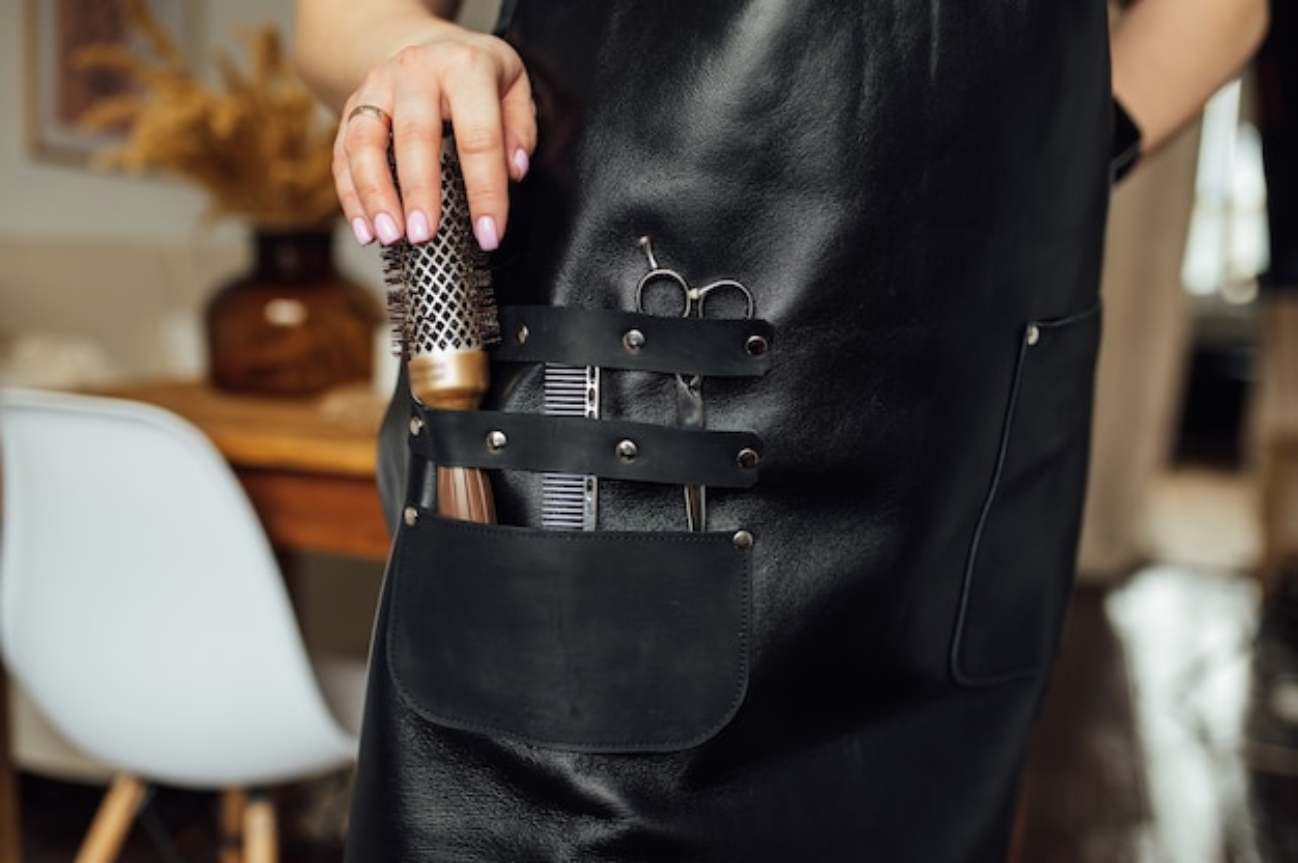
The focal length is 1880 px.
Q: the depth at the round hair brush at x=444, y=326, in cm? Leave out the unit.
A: 86.9
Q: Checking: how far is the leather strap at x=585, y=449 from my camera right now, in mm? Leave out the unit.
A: 872
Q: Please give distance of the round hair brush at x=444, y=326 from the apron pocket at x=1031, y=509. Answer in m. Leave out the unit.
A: 0.355
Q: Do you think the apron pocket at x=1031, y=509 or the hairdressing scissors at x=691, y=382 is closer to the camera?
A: hairdressing scissors
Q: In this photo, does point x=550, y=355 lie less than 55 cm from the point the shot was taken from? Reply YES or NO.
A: NO.
